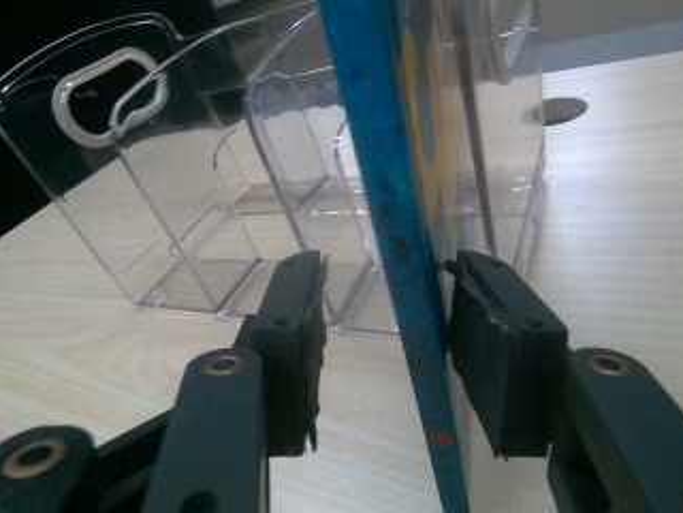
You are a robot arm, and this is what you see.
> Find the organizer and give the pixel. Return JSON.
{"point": [161, 182]}
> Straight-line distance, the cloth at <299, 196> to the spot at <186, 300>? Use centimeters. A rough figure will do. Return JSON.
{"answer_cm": null}
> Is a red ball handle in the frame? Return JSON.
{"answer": false}
